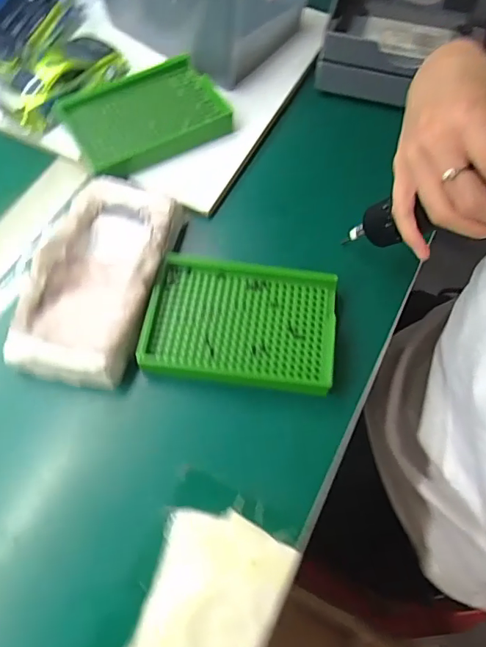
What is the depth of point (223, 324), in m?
0.358
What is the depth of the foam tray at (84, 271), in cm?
37.1
